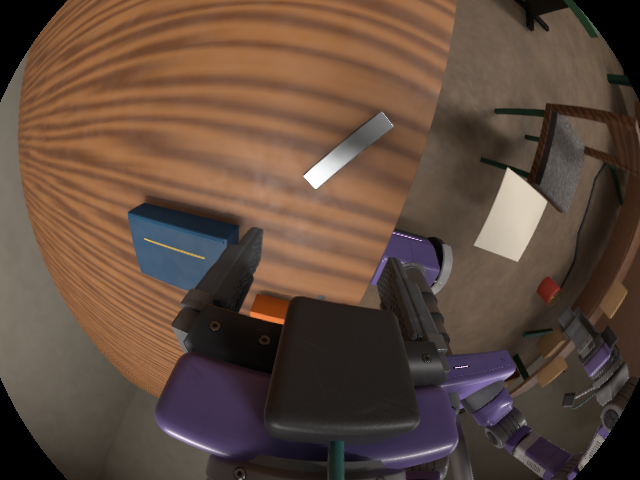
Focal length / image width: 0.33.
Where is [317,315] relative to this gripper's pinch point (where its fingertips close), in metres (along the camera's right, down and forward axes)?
(-0.003, 0.005, -0.108)

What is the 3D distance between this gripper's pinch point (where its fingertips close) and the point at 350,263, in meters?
0.198

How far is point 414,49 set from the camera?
182 mm

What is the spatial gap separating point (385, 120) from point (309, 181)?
132 mm

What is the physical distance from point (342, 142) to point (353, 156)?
2.4cm

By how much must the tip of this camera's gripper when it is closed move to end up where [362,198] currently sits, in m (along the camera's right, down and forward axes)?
(0.058, -0.074, 0.136)

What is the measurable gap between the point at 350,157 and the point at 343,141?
0.023 metres

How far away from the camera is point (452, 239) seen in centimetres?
125.4

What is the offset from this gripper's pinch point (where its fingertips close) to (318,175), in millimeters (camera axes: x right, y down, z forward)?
(-5, -101, 116)

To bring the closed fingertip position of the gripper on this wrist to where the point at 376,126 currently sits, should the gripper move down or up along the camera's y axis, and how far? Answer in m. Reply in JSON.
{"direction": "up", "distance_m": 0.161}

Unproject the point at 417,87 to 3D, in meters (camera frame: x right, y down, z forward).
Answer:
(0.133, -0.207, 0.211)

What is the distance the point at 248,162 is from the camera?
0.274 metres

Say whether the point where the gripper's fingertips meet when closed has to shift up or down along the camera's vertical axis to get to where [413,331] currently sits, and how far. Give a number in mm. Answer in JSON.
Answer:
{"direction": "down", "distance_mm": 32}

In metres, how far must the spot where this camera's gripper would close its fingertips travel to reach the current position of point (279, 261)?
0.208

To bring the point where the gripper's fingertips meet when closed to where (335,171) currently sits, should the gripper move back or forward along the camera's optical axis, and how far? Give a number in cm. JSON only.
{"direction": "forward", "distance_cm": 11.2}

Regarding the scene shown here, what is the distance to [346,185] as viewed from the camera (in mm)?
286

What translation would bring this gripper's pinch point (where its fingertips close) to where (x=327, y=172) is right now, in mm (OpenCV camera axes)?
(7, -104, 113)

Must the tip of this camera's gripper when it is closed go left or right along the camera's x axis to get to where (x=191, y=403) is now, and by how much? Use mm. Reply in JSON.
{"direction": "left", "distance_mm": 36}

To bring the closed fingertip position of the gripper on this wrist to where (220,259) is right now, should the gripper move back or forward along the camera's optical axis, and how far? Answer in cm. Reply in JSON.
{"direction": "back", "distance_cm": 5.1}

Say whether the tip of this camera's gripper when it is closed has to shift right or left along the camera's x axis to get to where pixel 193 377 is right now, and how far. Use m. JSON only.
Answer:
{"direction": "left", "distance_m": 0.038}
